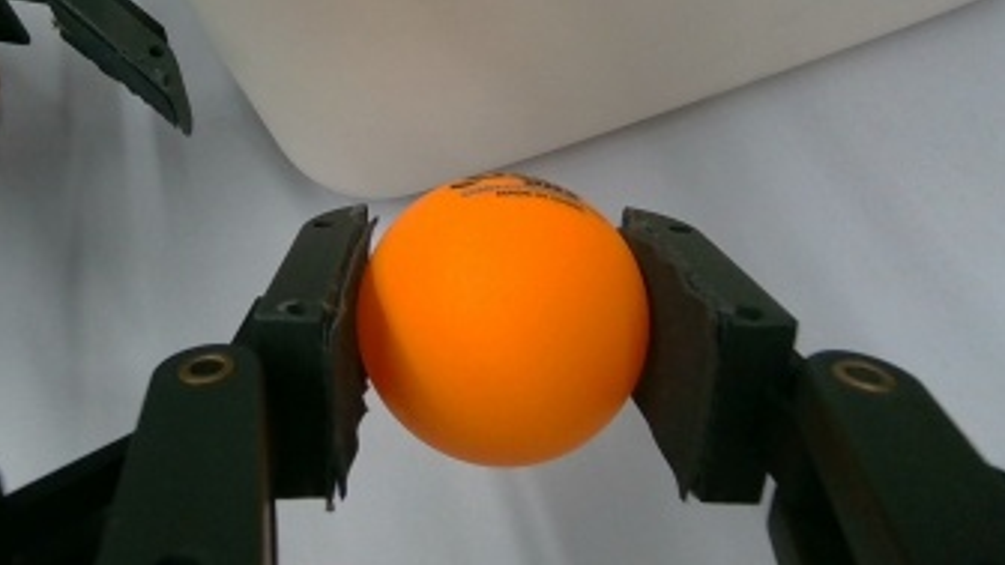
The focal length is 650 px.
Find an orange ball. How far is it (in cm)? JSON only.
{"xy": [501, 324], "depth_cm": 6.6}
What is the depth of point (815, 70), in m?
0.201
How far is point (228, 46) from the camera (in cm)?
13.3
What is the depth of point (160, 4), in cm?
24.5
